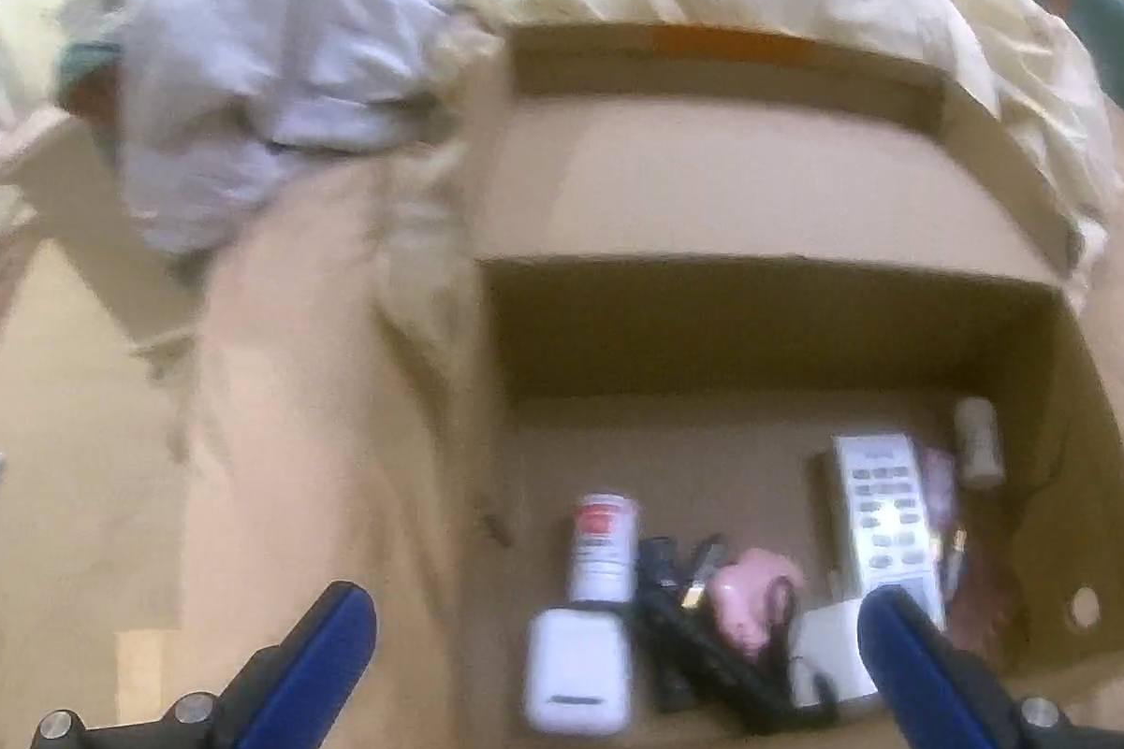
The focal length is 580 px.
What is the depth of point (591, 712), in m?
0.217
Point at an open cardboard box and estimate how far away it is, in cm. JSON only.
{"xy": [1092, 530], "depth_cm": 20.7}
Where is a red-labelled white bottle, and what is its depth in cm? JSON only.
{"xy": [603, 544], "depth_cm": 24.7}
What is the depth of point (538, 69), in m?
0.305
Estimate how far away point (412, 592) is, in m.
0.255
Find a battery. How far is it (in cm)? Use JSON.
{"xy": [704, 572], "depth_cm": 25.5}
